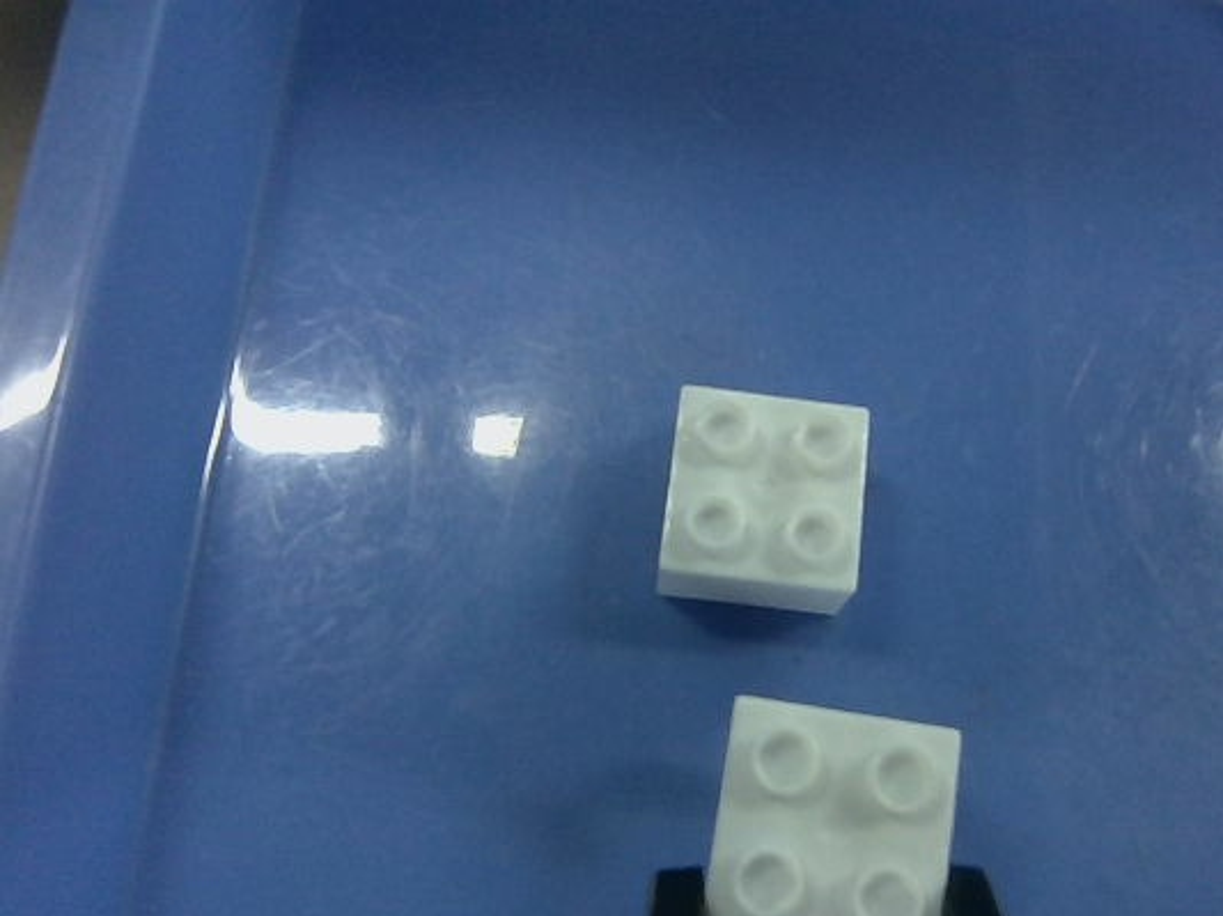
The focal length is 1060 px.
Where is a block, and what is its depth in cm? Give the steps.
Pixel: (834, 832)
Opposite edges: (719, 814), (948, 850)
Size in pixels = √((948 − 719)² + (850 − 814)²) = 232 px
Physical size ≈ 3.1 cm
Distance = focal length × physical size / size in pixels = 1060 × 3.1 / 232 = 14.2 cm
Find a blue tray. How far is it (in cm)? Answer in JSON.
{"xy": [375, 276], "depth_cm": 19.6}
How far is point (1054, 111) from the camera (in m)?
0.220
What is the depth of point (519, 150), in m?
0.206
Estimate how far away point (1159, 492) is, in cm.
20.0
